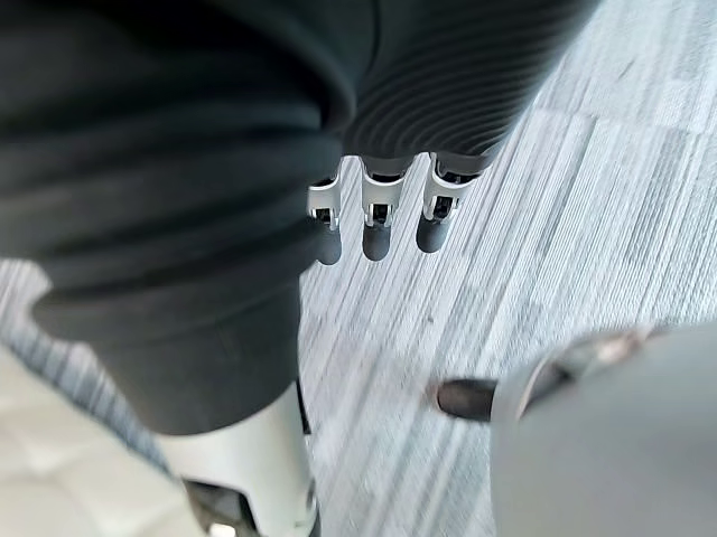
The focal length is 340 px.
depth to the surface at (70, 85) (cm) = 3.9
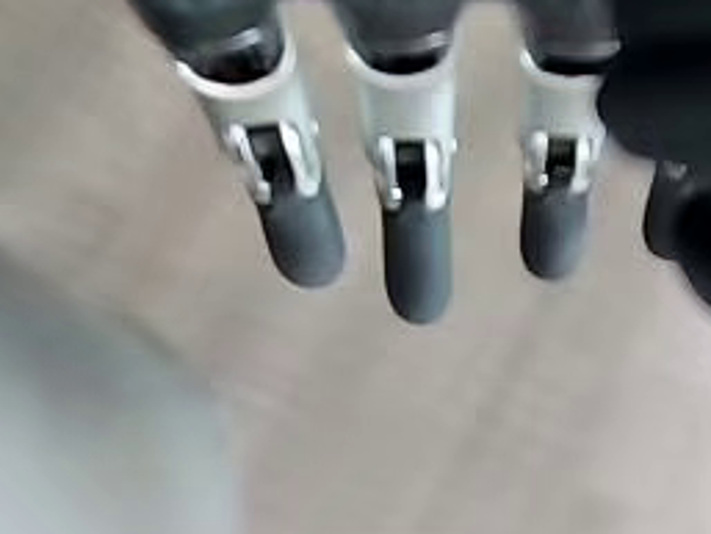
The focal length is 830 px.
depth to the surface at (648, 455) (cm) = 69.7
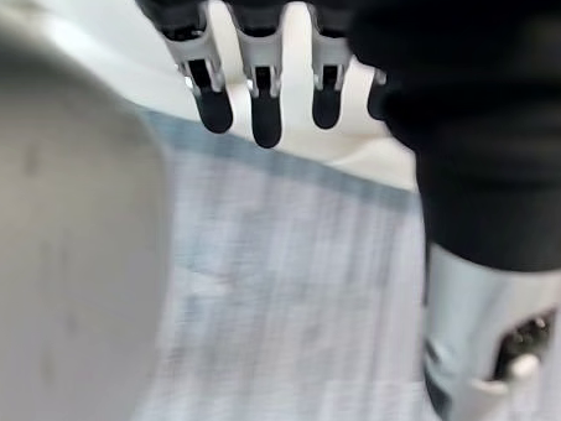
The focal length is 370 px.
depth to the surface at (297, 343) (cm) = 67.0
